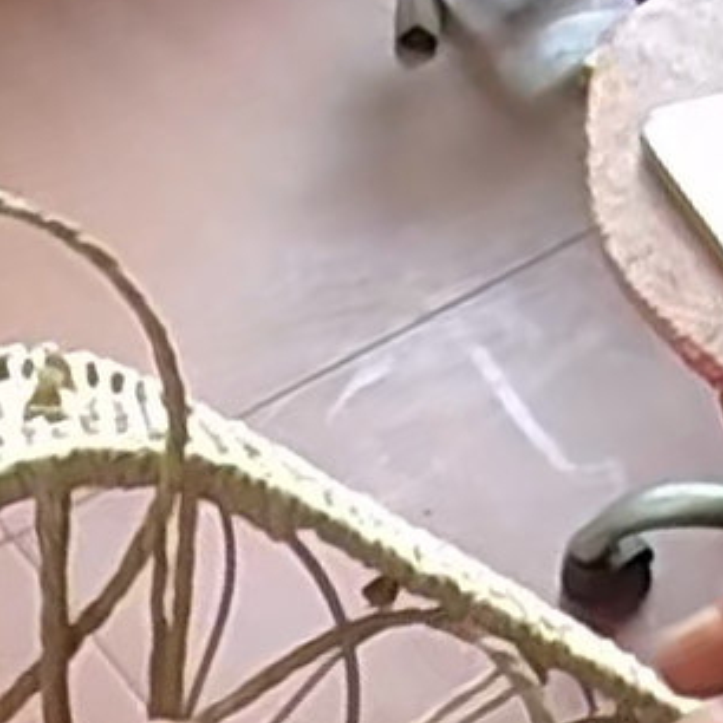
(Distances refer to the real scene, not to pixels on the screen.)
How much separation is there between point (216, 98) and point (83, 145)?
0.12 metres

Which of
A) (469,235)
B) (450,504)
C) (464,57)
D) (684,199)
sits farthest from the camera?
(464,57)

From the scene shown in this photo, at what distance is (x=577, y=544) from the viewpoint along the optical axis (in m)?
1.10

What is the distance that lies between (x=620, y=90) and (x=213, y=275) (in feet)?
1.69

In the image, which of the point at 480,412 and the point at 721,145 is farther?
the point at 480,412

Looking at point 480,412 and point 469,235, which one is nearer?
point 480,412

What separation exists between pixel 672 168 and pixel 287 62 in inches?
29.24

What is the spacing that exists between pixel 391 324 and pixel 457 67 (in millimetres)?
328

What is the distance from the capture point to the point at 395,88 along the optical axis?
1489 mm

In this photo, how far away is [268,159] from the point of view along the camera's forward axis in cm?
140.9

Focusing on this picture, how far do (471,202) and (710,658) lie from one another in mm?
1042

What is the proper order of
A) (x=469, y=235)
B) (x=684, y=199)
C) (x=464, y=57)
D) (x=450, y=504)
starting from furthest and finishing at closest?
(x=464, y=57) > (x=469, y=235) > (x=450, y=504) > (x=684, y=199)

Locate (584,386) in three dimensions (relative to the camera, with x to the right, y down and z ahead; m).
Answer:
(0.164, 0.018, 1.267)

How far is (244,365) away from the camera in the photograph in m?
1.25

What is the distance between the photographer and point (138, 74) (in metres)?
1.52

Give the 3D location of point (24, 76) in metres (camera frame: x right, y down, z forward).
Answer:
(-0.297, -0.251, 1.528)

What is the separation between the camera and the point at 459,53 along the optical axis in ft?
5.00

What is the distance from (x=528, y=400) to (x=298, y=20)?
19.00 inches

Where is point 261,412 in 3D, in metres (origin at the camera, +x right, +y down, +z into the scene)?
(-0.070, 0.035, 1.221)

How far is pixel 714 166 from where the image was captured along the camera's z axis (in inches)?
32.12

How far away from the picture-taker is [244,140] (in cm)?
143.3

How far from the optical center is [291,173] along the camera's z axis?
1.39m

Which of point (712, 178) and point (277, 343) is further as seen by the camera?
point (277, 343)
